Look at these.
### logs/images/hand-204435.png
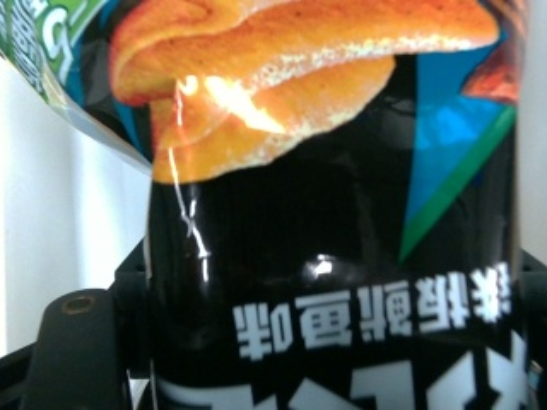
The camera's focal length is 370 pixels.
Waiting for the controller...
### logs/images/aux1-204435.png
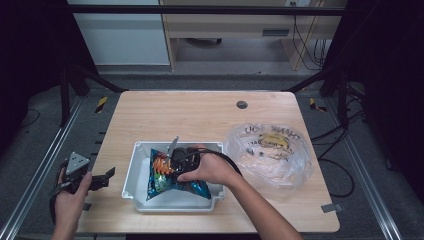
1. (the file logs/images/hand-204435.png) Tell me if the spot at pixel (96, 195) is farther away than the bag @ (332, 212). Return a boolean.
true
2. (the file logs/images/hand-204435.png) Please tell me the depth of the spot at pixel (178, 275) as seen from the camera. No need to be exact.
0.04 meters
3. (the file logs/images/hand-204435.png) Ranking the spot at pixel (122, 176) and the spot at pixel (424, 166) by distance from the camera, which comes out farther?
the spot at pixel (122, 176)
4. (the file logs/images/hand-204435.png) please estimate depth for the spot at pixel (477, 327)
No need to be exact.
0.04 meters
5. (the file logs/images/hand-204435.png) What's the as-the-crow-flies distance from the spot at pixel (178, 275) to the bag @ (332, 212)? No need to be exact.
0.02 meters
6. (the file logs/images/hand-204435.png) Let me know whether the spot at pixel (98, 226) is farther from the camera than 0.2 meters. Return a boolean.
false
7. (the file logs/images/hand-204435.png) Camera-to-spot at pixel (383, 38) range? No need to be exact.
0.04 meters
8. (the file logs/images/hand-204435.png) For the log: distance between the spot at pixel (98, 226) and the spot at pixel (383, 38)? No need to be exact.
0.14 meters
